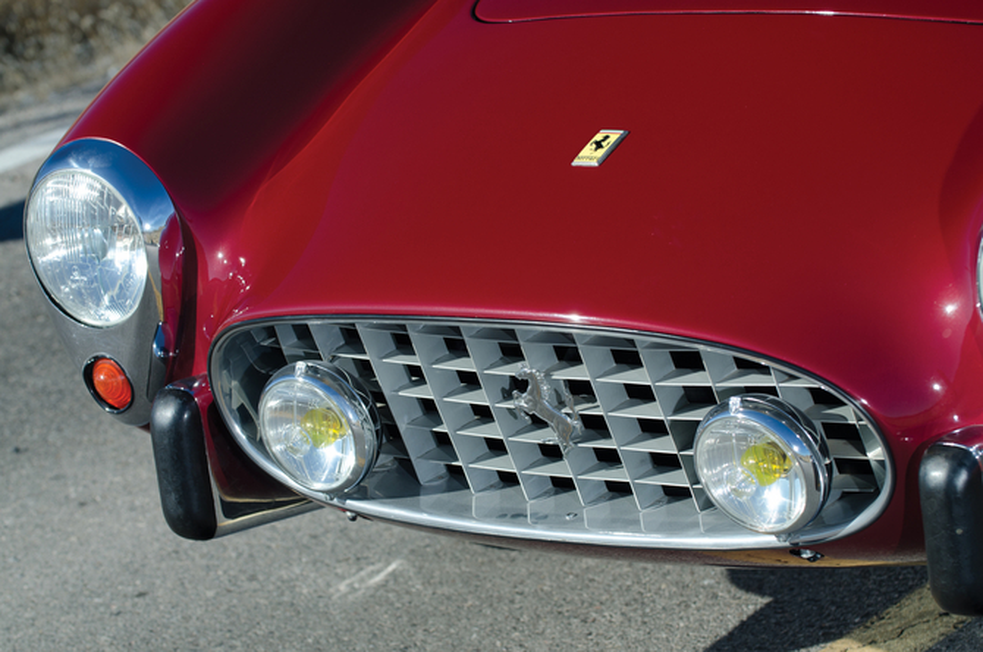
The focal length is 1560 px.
Operator: What is the distance between the prancing horse badge @ [599, 147] and the yellow fog lamp lens @ [763, 463], measured point to point?
A) 0.17 m B) 0.38 m
Robot: B
Operator: Which sits closer to the camera, the round headlight lens @ [87, 247] or the yellow fog lamp lens @ [763, 463], in this frame?
A) the yellow fog lamp lens B) the round headlight lens
Robot: A
Operator: Please give distance of the spot at pixel [175, 200] from the round headlight lens @ [87, 247].
A) 0.11 m B) 0.06 m
Robot: A
Operator: Estimate how far from the lens the prancing horse badge @ [599, 147] is.
A) 1.62 m B) 2.48 m
Robot: A
Operator: please estimate depth for the chrome headlight bezel @ [147, 312]
A) 1.76 m B) 1.19 m C) 0.80 m D) 0.54 m
Robot: A
